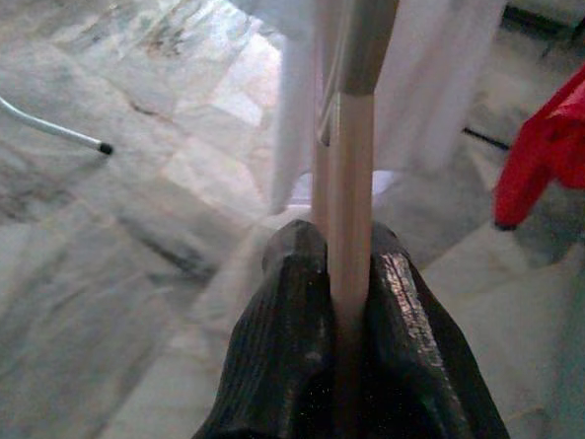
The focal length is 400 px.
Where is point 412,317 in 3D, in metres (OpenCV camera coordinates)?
(0.018, 0.015, 0.061)

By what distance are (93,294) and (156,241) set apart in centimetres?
15.6

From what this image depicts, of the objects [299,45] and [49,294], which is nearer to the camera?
[299,45]

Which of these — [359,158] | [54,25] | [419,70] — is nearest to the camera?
[359,158]

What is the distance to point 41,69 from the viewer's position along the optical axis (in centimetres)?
109.6

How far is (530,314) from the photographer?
2.750ft

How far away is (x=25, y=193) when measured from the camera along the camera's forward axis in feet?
2.885

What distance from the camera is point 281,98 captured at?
2.108 ft

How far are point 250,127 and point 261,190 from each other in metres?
0.212

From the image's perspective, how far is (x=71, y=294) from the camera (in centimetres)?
77.6

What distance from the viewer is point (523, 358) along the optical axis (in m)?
0.800

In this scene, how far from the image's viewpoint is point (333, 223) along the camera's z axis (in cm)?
6.7

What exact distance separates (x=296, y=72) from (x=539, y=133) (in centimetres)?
36.3

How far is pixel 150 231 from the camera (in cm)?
86.0

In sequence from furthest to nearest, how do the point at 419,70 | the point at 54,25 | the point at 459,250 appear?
the point at 54,25
the point at 459,250
the point at 419,70

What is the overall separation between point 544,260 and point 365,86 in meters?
1.024

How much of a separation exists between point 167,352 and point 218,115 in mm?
621

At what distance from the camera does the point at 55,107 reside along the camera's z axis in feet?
3.352

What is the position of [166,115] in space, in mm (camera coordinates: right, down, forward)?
(-333, -274, 1047)

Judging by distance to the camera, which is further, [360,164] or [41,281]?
[41,281]

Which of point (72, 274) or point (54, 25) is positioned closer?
point (72, 274)

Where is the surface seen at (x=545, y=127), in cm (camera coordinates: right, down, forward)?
(35.0, -12.7, 53.8)
